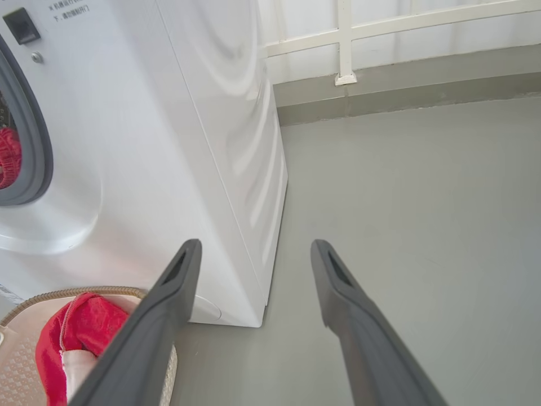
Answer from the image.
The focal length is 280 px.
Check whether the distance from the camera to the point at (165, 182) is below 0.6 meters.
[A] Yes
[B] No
A

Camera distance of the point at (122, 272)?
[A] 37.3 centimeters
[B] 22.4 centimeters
A

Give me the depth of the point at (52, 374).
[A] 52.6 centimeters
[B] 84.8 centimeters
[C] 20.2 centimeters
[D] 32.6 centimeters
D

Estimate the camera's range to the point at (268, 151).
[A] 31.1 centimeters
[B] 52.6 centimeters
B

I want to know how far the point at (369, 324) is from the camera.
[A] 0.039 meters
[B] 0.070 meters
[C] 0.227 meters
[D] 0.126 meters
B

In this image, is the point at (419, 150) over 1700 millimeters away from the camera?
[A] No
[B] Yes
A

